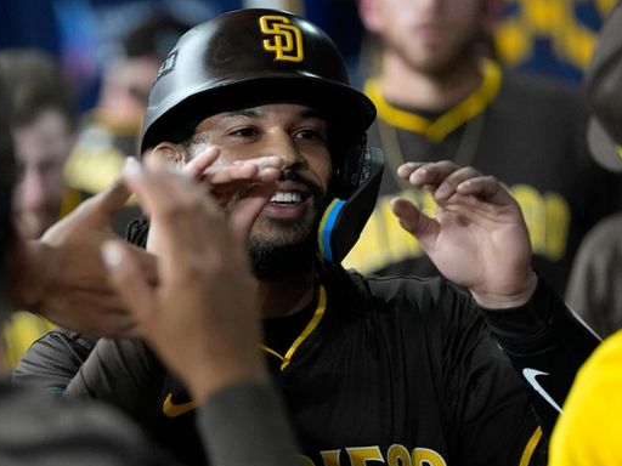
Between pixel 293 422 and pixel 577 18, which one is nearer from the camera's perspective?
pixel 293 422

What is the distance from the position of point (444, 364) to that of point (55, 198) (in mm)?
5446

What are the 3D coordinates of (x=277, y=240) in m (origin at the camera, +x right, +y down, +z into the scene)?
(-0.07, 0.02, 6.38)

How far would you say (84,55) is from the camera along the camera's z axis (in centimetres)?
1768

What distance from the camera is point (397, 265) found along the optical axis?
960cm

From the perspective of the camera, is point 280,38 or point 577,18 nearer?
point 280,38

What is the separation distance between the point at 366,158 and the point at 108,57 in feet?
34.8

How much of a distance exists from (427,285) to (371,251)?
3192 mm

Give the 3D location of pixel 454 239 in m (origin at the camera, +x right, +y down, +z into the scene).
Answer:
(0.27, 0.01, 5.98)

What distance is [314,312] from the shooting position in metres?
6.43

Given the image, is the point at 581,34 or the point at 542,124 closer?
the point at 542,124

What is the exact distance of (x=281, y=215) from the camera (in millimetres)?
6410

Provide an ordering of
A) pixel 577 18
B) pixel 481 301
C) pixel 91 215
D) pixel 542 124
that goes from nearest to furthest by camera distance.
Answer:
pixel 91 215 < pixel 481 301 < pixel 542 124 < pixel 577 18

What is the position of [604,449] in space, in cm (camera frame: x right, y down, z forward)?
(39, 29, 425)

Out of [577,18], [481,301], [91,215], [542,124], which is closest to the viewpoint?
[91,215]

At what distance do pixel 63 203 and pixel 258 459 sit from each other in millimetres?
8664

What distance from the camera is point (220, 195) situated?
5.23m

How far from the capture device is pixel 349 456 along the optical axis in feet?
19.5

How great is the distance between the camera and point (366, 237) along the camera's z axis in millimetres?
9862

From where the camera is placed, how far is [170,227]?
11.9 feet

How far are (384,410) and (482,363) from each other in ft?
0.94

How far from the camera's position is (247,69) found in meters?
6.34

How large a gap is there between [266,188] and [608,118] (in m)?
0.84
